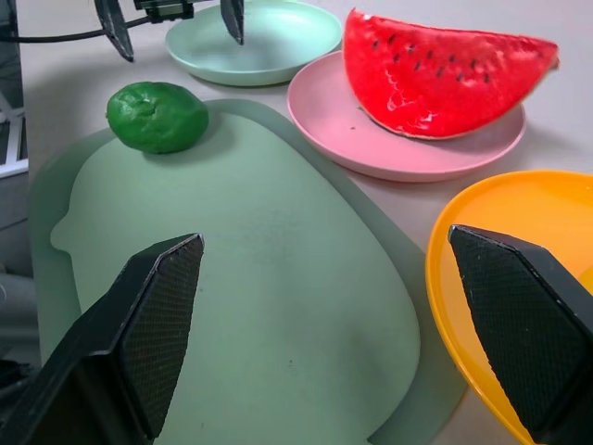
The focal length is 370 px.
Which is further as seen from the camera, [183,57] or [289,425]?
[183,57]

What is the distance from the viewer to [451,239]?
0.103m

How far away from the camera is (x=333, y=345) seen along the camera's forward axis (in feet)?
0.605

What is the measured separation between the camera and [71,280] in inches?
8.40

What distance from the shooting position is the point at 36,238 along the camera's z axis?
0.238 metres

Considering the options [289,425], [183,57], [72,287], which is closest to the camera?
[289,425]

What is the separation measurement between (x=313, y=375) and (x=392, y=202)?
130mm

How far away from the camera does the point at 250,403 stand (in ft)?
0.549

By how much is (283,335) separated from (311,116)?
19.7cm

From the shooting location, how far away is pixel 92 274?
0.215 metres

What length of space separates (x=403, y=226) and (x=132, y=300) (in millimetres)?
201

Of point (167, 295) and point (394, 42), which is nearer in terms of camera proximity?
point (167, 295)

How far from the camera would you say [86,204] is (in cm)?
25.5

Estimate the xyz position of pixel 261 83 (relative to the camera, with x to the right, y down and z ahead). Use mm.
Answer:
(-28, -130, 343)

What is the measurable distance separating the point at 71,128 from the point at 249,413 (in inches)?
11.63

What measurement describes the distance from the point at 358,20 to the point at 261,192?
0.158 m

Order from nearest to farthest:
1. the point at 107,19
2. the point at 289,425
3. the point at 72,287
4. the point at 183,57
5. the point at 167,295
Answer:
the point at 167,295, the point at 289,425, the point at 72,287, the point at 107,19, the point at 183,57

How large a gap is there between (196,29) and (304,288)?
371 mm

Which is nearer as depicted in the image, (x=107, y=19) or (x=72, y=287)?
(x=72, y=287)

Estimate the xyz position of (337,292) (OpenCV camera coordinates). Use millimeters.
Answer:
(26, 39, 205)

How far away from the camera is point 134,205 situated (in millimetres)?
254

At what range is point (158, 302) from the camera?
0.070 metres

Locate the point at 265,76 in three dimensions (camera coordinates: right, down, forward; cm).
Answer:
(-2.4, -13.4, 33.6)
